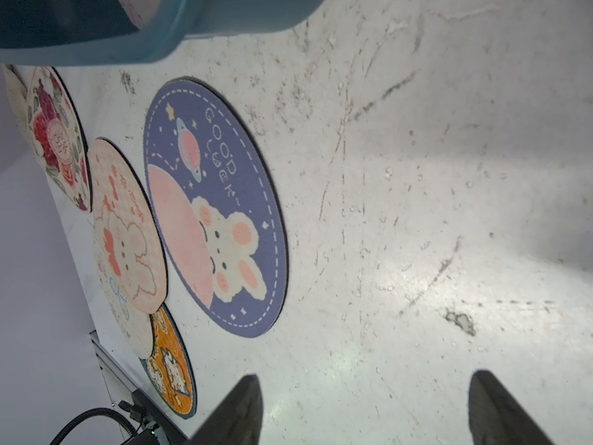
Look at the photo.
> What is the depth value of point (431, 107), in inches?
Roughly 4.6 in.
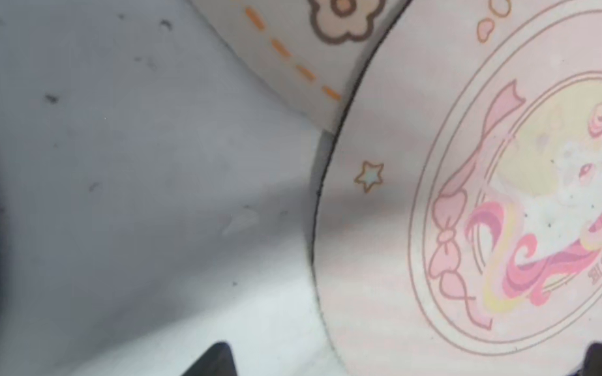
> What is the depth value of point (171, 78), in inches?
Roughly 3.9 in.
